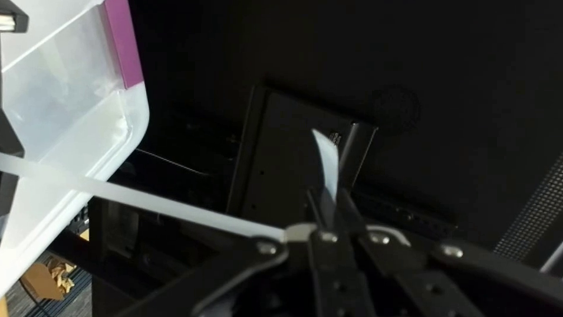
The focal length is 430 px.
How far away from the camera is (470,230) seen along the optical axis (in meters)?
0.666

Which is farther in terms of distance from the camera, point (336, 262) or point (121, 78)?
point (121, 78)

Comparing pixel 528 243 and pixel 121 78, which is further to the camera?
pixel 528 243

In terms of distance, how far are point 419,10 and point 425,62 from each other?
6.7cm

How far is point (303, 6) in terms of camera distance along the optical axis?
61.5 cm

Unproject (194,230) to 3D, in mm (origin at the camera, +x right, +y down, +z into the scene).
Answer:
(-166, 137, 811)

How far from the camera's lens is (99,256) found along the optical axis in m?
0.997

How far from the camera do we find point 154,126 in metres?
0.809

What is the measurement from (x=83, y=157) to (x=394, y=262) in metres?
0.376

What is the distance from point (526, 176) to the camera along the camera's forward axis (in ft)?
2.010

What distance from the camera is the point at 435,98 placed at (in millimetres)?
604

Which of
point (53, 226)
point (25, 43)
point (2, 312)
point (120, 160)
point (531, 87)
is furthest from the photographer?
point (2, 312)

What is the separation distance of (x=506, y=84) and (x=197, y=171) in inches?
20.50

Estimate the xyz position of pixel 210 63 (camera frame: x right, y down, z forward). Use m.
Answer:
(-0.118, -0.156, 0.708)

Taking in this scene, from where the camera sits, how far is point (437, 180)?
2.135ft

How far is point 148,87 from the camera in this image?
77.4cm

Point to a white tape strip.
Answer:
[134, 195]

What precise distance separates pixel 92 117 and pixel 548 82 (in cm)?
53.1
